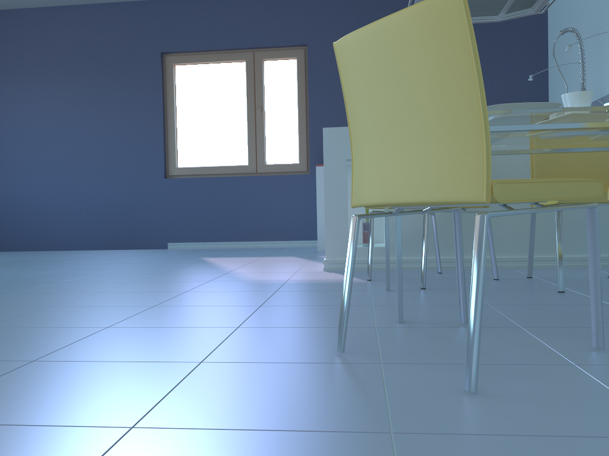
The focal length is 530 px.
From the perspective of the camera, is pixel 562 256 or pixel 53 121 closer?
pixel 562 256

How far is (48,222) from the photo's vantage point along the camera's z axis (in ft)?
17.9

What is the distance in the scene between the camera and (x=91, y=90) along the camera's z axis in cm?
536

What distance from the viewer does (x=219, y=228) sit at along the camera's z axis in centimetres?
526

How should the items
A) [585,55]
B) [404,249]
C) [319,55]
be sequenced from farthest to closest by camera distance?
[319,55] → [585,55] → [404,249]

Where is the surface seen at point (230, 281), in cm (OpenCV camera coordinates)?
(-36, 26, 258)

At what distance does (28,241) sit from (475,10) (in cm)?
474

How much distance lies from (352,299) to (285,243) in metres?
3.26

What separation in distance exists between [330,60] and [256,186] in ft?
4.65

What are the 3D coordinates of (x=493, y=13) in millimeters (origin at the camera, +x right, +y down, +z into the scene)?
(1199, -1357, 3339)

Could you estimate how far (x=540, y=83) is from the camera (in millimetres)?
4914

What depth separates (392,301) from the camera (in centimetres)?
187

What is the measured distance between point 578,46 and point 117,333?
4263mm

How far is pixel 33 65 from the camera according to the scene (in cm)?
541

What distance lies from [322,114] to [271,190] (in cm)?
89

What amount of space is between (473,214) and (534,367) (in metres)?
1.90

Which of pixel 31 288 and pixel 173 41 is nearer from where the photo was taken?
pixel 31 288

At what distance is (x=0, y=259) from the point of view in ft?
14.3

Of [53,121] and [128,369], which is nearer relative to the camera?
[128,369]

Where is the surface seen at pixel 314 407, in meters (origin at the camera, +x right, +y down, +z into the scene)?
(0.02, 0.29, 0.87)

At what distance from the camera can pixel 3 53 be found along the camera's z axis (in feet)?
17.8

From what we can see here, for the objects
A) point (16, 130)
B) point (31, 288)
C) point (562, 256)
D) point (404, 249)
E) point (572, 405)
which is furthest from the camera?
point (16, 130)

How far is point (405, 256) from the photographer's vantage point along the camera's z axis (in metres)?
2.91
